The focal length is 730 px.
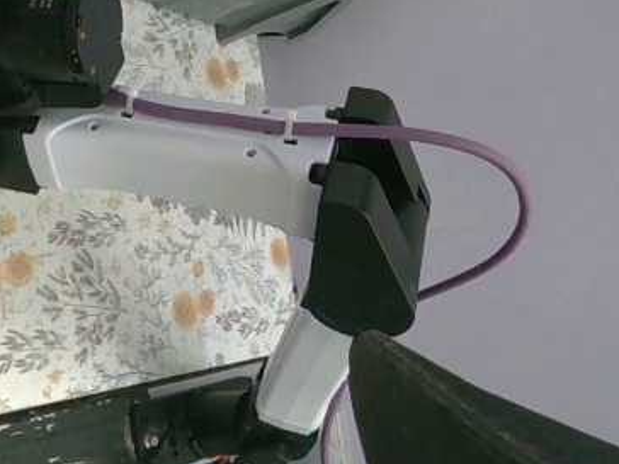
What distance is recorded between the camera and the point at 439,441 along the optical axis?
0.355 ft

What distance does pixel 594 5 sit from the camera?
876mm

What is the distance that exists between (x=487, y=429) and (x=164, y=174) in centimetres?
34.6

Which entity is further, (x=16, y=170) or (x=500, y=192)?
(x=500, y=192)

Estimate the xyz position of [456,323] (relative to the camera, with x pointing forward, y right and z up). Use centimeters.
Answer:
(94.6, 17.2, -11.3)

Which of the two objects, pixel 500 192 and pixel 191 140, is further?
pixel 500 192

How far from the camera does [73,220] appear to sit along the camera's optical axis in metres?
0.642

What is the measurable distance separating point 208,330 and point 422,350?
30.5cm

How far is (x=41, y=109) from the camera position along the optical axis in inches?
16.15

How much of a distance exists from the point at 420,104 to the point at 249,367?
0.394m

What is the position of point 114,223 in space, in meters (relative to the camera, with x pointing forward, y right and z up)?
(0.689, -0.189, 0.008)

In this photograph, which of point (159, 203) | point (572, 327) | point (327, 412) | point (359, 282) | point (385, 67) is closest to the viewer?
point (359, 282)

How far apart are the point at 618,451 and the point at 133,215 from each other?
25.90 inches

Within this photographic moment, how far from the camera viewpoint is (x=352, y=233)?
40.6cm

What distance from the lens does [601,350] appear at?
87.5 centimetres

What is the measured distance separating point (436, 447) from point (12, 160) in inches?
14.88

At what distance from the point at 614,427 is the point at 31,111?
0.726 metres

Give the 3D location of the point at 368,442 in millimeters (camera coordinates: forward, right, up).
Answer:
(139, 10, -39)

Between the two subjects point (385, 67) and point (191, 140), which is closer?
point (191, 140)

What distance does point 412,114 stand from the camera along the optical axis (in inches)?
38.16

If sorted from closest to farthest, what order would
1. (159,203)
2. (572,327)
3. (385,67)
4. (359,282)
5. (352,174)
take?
(352,174), (359,282), (159,203), (572,327), (385,67)

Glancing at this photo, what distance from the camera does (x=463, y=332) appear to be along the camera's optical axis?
3.097 feet

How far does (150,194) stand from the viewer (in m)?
0.434
